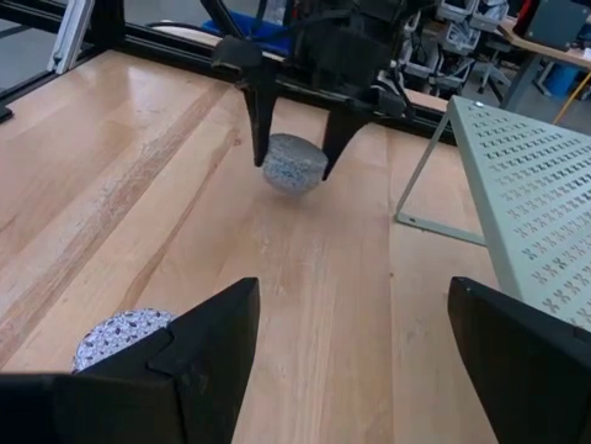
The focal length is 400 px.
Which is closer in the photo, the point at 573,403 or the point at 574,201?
the point at 573,403

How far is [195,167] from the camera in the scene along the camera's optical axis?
414 millimetres

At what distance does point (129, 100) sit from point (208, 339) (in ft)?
1.59

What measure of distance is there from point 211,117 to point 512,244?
400mm

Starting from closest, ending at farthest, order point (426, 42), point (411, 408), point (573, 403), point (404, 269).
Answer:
point (573, 403), point (411, 408), point (404, 269), point (426, 42)

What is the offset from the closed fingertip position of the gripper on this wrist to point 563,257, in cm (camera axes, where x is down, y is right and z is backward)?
(-0.2, 11.5, -7.8)

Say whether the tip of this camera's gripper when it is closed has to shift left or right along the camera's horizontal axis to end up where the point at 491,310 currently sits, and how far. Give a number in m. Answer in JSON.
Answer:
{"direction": "right", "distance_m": 0.026}

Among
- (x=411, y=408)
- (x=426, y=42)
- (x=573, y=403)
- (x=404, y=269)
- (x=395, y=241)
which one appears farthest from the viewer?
(x=426, y=42)

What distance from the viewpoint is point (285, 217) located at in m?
0.38

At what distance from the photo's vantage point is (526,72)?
2.22 metres

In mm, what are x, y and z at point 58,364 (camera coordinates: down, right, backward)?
(84, -140, -240)

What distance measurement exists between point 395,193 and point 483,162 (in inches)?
8.10

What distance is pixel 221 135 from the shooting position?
0.47m

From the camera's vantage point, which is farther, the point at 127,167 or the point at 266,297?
the point at 127,167

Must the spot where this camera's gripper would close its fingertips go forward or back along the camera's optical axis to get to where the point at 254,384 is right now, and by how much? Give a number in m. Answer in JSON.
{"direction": "forward", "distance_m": 0.144}

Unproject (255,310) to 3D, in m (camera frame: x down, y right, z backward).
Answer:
(0.022, -0.010, -0.101)

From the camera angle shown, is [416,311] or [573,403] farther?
[416,311]

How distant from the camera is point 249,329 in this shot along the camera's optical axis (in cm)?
9.5

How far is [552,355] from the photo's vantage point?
2.51 inches

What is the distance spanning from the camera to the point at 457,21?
187.5cm

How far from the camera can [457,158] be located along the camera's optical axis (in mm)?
555

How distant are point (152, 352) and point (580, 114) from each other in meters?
4.12

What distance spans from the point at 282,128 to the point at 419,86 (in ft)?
6.05

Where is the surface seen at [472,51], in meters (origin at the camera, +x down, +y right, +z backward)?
(-0.857, 0.889, -1.952)

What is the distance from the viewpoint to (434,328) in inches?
12.37

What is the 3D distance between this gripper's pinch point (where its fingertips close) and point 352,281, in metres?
0.23

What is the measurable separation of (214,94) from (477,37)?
72.58 inches
